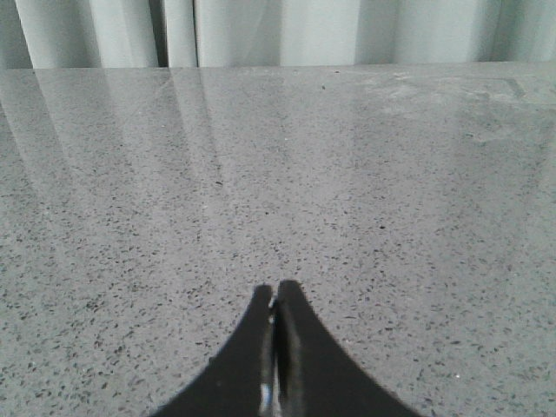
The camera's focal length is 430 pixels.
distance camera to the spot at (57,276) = 9.4 in
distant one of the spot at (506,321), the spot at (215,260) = the spot at (215,260)
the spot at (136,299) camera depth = 8.7 in
